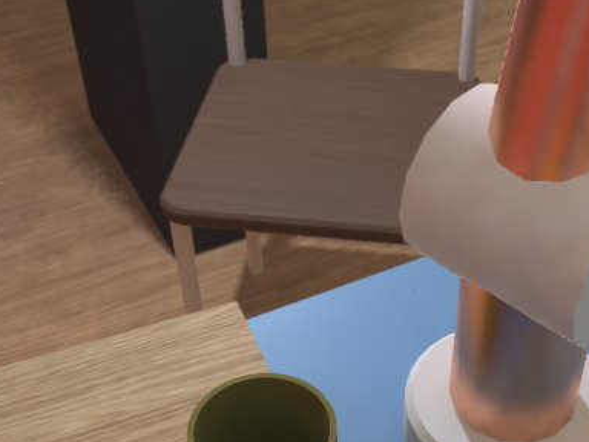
Operator: For this image, determine the depth of point (x=575, y=393). I need it in inches. Tell me briefly.
Robot: From the viewpoint of this photo, point (x=575, y=393) is 18.6 in away.
Operator: Depth of point (x=123, y=255) from the viewer? I need it in inches. Tell me briefly.
Robot: Point (x=123, y=255) appears at a camera distance of 79.9 in.
Operator: Assess if point (x=414, y=410) is at a larger distance from the camera than point (x=293, y=143).
Robot: No
Operator: How much distance separates the camera from point (x=244, y=433)? I need it in inches. Tell me briefly.
Robot: From the lens, point (x=244, y=433) is about 19.0 in away.
Operator: depth from camera for point (x=554, y=369)
I need it in inches. Tell me briefly.
Robot: From where the picture was taken, point (x=554, y=369) is about 17.5 in away.
Operator: Calculate the distance from point (x=575, y=393) to point (x=123, y=255). I need it in inches. Tell me briefly.
Robot: The distance from point (x=575, y=393) to point (x=123, y=255) is 64.1 in.
Operator: Tell me how far it is between point (x=554, y=369) and point (x=554, y=418). I need it in inches. Tell me briefly.
Robot: As the crow flies, point (x=554, y=369) to point (x=554, y=418) is 1.5 in.
Operator: Are the camera and point (x=554, y=418) separated by more than 12 in?
Robot: Yes
